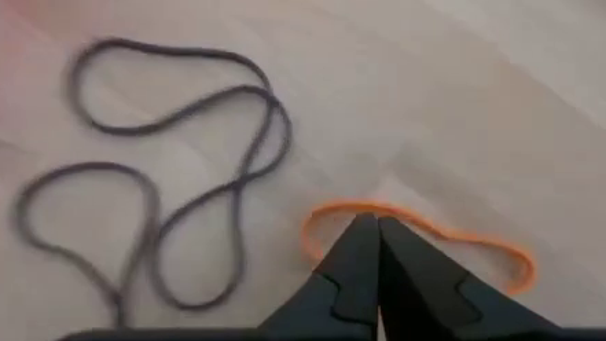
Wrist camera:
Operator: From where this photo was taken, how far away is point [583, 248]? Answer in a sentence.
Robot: The camera sees point [583, 248] at a depth of 148 mm.
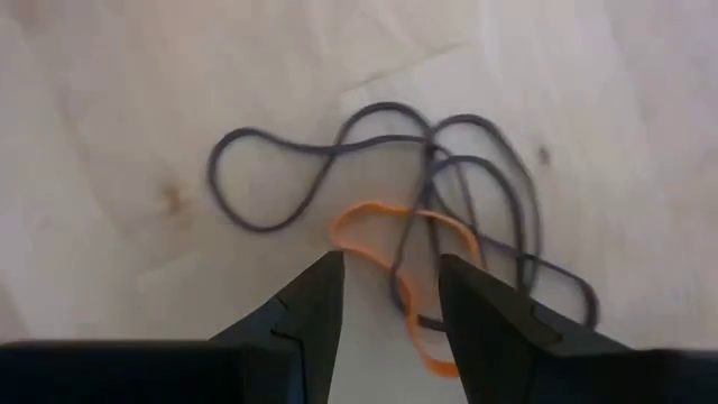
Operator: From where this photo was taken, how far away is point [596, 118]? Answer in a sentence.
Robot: The camera sees point [596, 118] at a depth of 119 mm.
